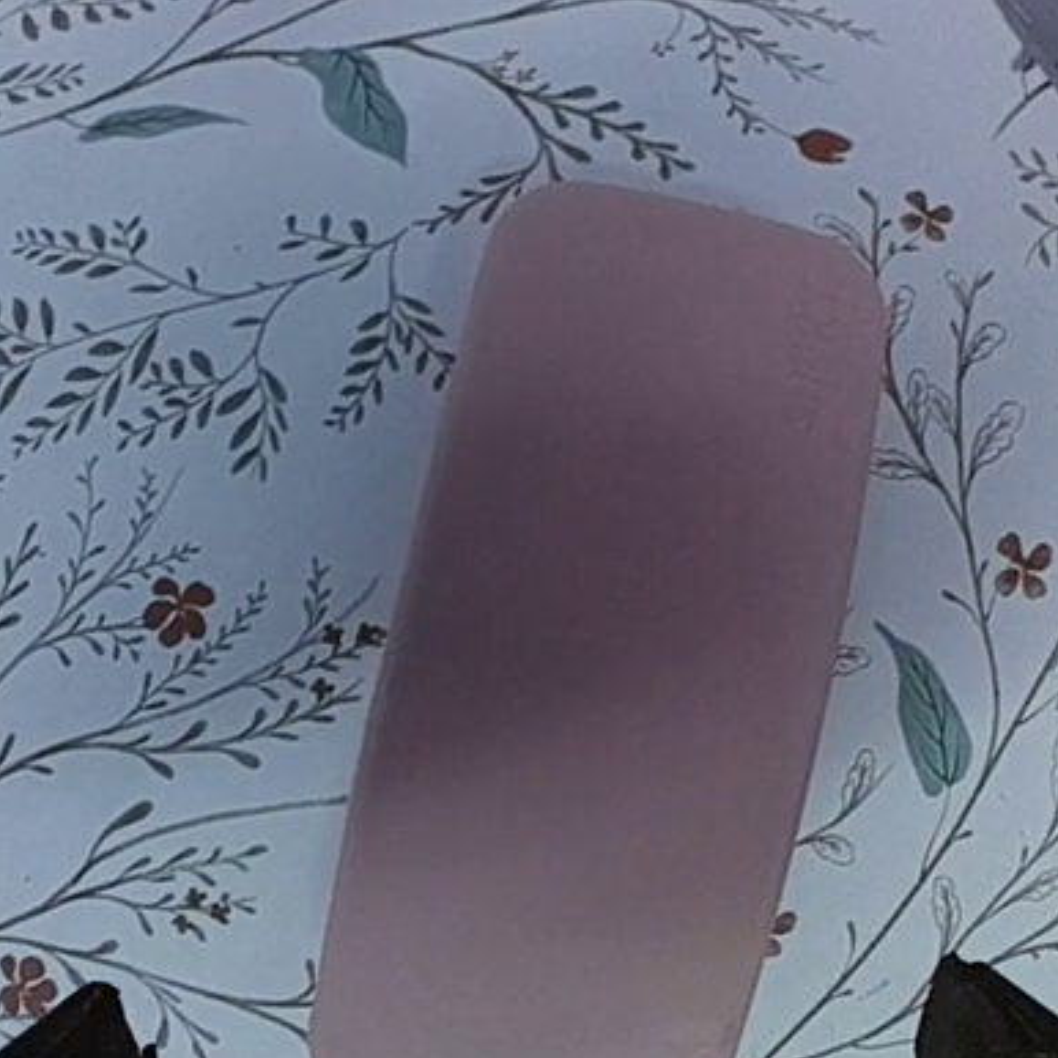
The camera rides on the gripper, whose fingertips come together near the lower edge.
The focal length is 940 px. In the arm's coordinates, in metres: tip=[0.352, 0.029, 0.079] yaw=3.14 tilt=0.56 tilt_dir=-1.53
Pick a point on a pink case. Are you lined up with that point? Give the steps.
Pink case: at (576, 812)
Going straight down, the gripper lands at: (541, 936)
Gap right in the image: about 0.006 m
Gap up in the image: about 0.019 m
Image right, in the arm's axes = (cos(yaw), sin(yaw)) = (cos(3.14), sin(3.14)) = (-1.000, 0.002)
Image up, in the arm's axes = (-sin(yaw), cos(yaw)) = (-0.002, -1.000)
Move = gap right * image right + gap up * image up = 0.006 * (-1.000, 0.002) + 0.019 * (-0.002, -1.000) = (-0.006, -0.019) m
Goal = tip + move = (0.352, 0.029) + (-0.006, -0.019) = (0.346, 0.010) m
Distance to move = sqrt((-0.006)^2 + (-0.019)^2) = 0.01992 m
Lined up (within 0.02 m)? 0.01992 < 0.02, so yes
